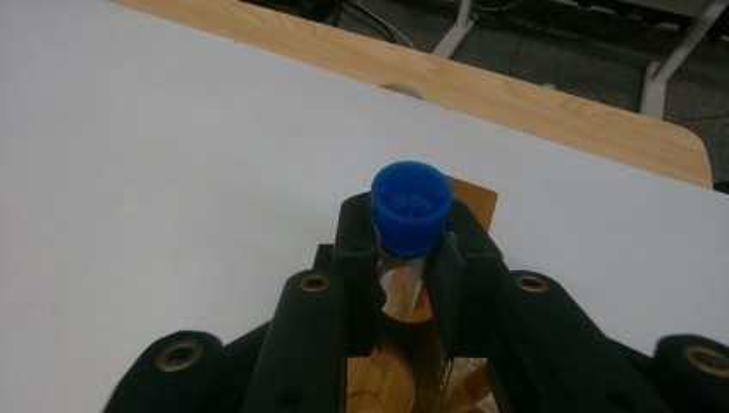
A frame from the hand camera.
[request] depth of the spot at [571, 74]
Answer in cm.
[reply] Looking through the camera, the spot at [571, 74] is about 141.1 cm away.
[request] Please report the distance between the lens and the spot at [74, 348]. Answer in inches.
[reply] The estimated depth of the spot at [74, 348] from the camera is 6.9 in.
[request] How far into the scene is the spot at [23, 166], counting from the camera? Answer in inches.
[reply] The spot at [23, 166] has a depth from the camera of 9.5 in.
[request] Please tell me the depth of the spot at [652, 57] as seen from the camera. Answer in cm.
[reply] From the viewpoint of this photo, the spot at [652, 57] is 149.7 cm away.
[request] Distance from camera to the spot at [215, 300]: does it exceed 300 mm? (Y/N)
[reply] N
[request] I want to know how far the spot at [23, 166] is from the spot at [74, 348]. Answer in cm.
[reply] The real-world distance between the spot at [23, 166] and the spot at [74, 348] is approximately 14.3 cm.
